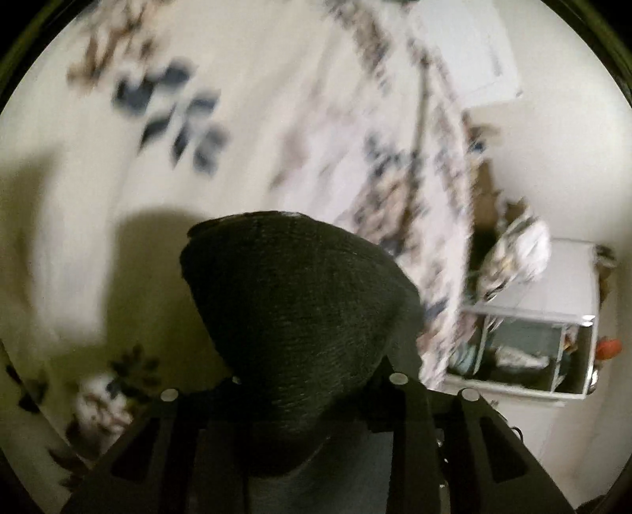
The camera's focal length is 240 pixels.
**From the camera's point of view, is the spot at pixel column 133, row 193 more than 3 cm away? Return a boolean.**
true

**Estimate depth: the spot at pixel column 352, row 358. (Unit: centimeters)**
8.6 cm

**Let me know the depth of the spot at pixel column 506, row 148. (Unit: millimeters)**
1291 mm

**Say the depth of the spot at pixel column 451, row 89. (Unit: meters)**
0.836 m

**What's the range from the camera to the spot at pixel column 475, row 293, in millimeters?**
1731 mm

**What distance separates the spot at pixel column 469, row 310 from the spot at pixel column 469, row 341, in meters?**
0.386 m

